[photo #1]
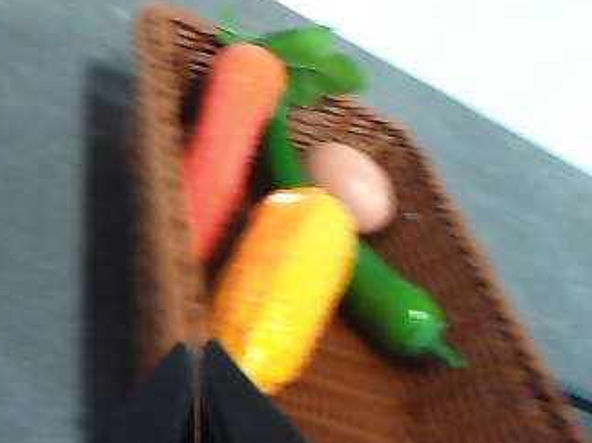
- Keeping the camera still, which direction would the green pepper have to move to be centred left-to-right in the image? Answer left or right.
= left
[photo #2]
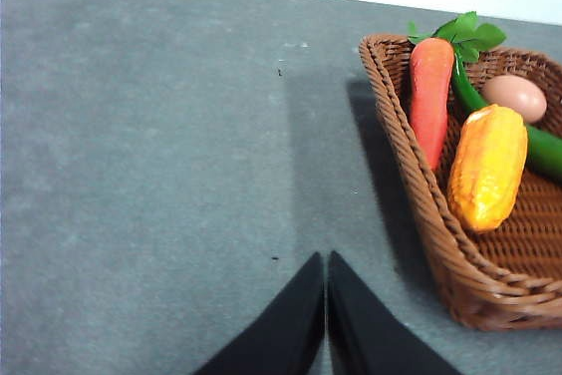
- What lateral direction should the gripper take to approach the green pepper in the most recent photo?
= right
